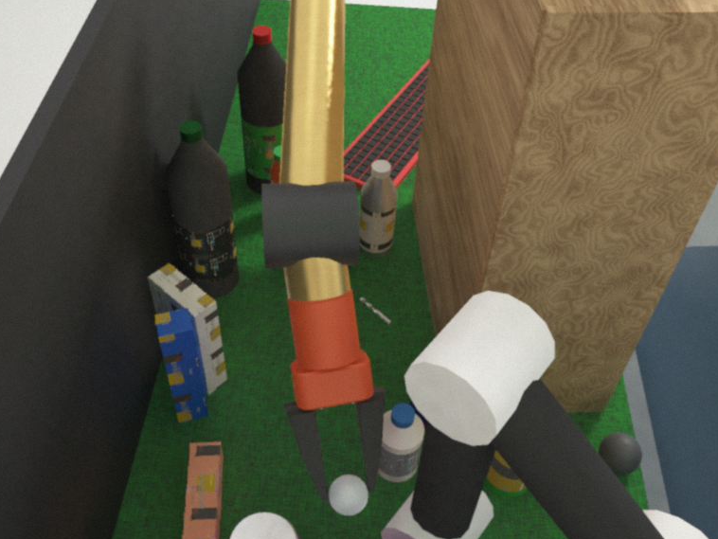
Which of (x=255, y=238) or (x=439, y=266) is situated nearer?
(x=439, y=266)

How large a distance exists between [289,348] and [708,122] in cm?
68.4

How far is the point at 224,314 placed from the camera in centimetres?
126.5

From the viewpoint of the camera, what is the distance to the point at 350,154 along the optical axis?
151.3 centimetres

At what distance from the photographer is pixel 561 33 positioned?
27.31 inches

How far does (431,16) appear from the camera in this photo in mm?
1888

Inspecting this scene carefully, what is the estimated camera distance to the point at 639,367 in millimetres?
2121

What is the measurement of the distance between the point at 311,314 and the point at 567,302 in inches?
13.95

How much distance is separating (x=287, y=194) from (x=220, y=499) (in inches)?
18.65

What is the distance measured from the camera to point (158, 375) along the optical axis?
1.184 m

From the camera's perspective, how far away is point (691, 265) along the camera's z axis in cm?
182.8

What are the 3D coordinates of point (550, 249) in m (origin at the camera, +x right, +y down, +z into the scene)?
(0.216, -0.022, 0.902)

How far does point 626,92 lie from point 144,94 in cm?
59.2

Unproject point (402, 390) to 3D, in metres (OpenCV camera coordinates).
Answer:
(0.064, 0.179, 1.184)

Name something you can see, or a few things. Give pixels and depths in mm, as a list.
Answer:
- box [202, 318]: 1043 mm
- ball [348, 494]: 849 mm
- bottle [203, 213]: 1146 mm

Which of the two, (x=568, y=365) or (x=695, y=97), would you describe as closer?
(x=695, y=97)

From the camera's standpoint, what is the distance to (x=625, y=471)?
1.076 metres

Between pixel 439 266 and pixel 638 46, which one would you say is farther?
pixel 439 266
